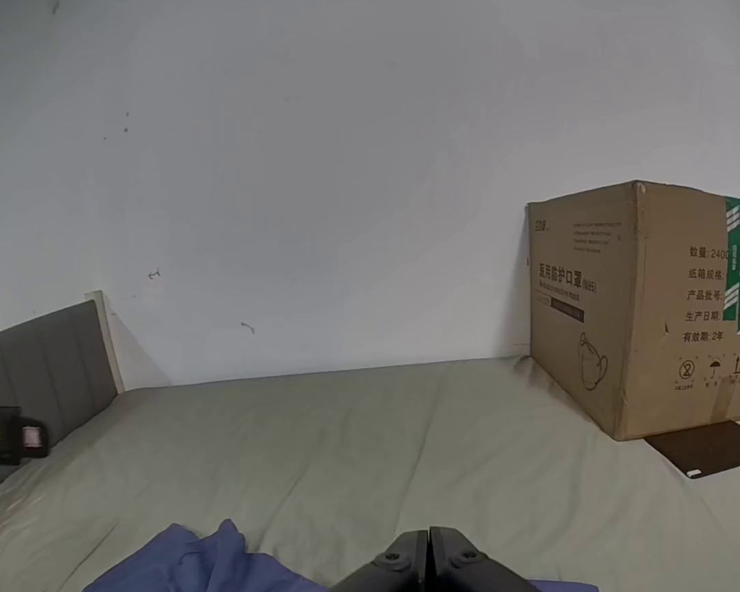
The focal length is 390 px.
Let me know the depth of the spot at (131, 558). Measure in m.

~0.431 metres.

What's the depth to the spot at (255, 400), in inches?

~41.3 inches.

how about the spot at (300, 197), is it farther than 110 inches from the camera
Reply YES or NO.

NO.

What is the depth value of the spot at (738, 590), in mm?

~208 millimetres.

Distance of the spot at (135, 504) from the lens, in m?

~0.573 metres.

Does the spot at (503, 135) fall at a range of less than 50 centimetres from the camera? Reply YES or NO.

NO.

